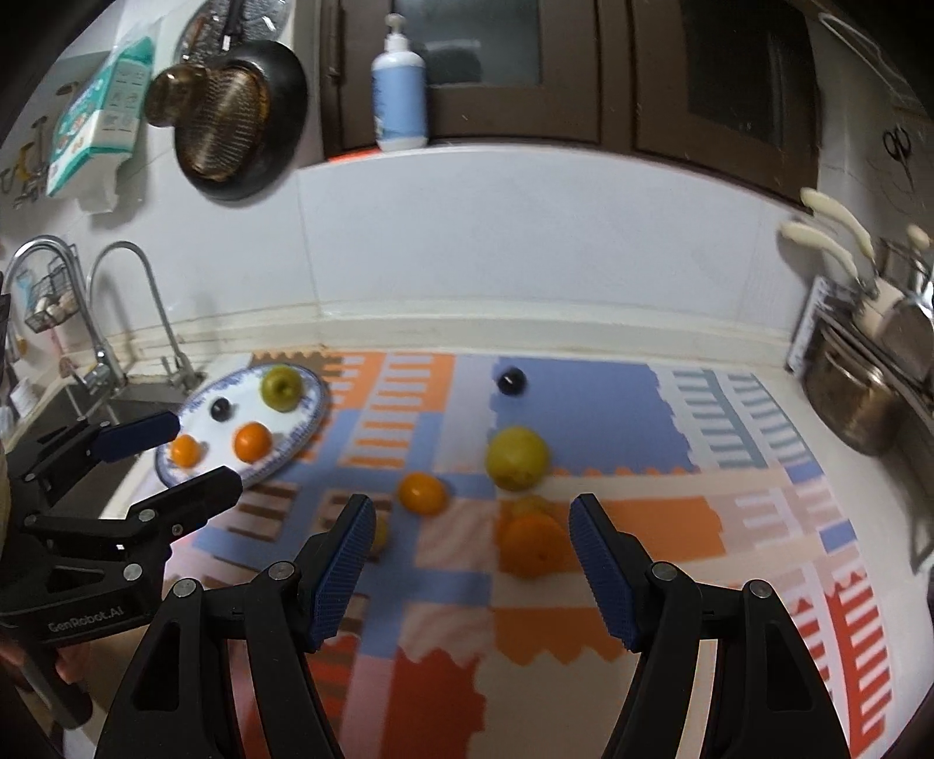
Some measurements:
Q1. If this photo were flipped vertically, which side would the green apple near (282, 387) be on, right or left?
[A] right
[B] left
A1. B

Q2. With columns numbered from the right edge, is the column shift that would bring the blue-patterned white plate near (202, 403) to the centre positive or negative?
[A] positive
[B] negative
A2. B

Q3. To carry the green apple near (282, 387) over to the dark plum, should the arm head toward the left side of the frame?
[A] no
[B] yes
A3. A

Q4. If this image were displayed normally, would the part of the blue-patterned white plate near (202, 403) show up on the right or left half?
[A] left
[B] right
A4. A

